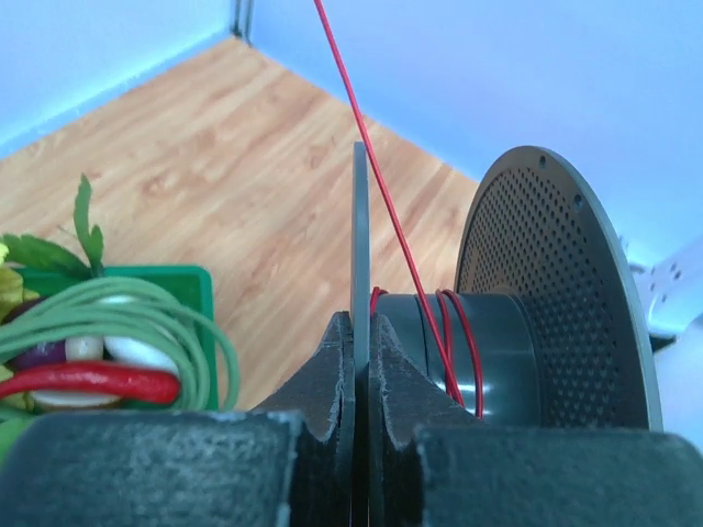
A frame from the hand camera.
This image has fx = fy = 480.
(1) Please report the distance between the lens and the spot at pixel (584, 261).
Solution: 0.130 meters.
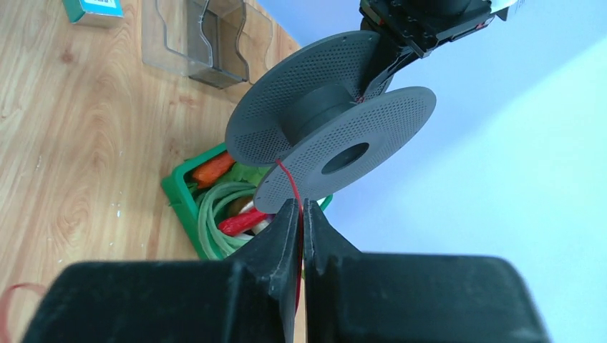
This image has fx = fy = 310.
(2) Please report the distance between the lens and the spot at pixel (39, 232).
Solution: 0.323 meters.
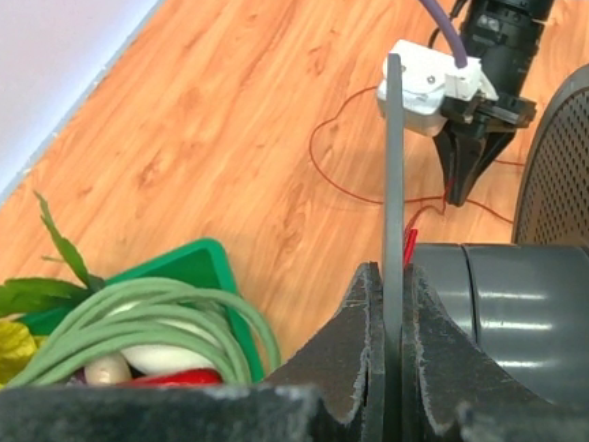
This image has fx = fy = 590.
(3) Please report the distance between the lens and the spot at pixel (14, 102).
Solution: 0.739 meters.
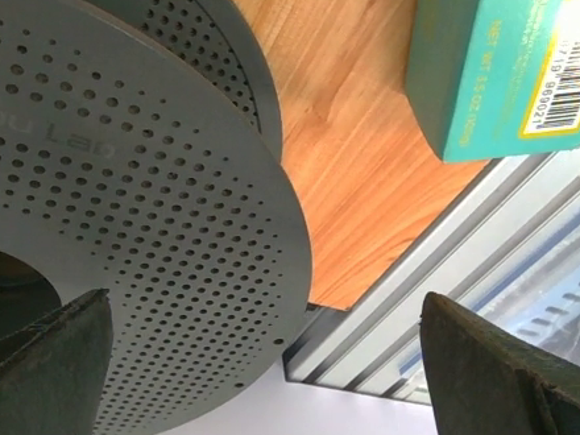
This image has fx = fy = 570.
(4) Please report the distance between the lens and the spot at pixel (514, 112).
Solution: 0.168 meters.
